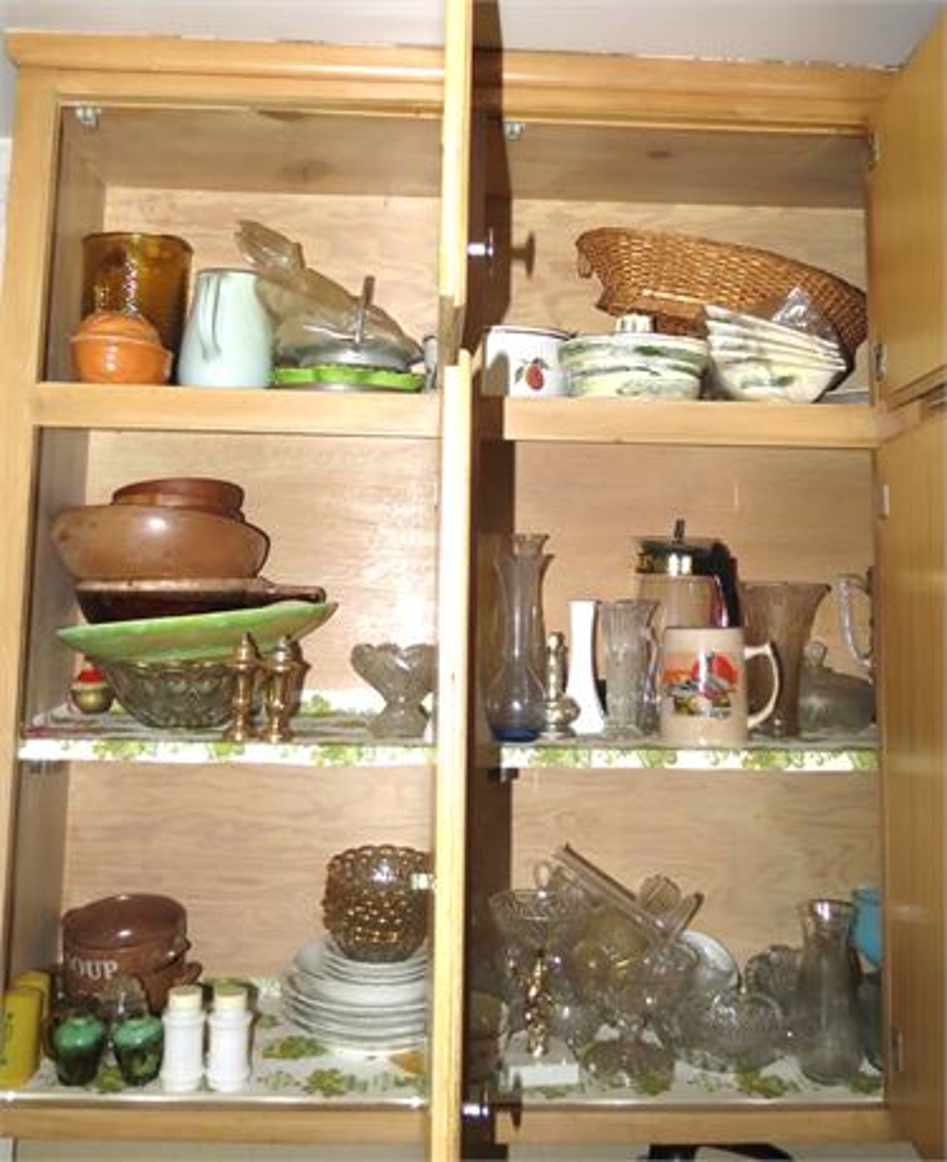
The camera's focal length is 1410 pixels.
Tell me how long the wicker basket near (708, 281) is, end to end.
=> 1.1 ft.
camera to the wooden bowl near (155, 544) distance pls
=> 4.9 ft.
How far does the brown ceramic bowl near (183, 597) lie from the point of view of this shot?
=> 4.9 ft.
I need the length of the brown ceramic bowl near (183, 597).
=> 0.9 ft.
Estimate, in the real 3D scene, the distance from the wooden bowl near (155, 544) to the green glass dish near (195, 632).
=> 0.4 ft.
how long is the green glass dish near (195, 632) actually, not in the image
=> 0.9 ft.
